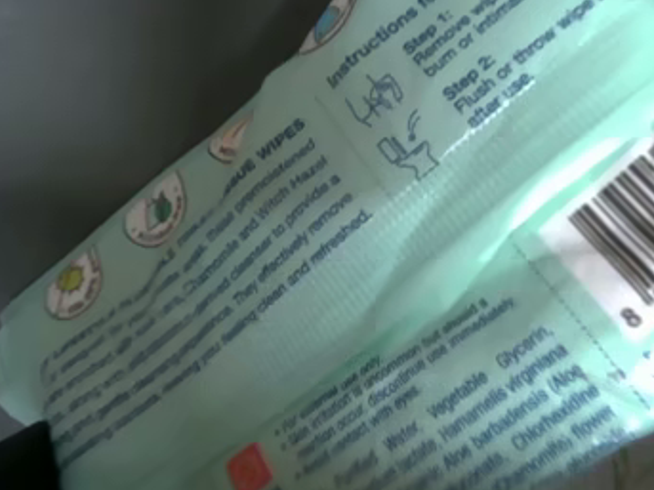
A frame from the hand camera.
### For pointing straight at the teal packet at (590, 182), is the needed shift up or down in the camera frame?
up

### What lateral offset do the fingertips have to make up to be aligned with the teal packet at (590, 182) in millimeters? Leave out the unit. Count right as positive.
26

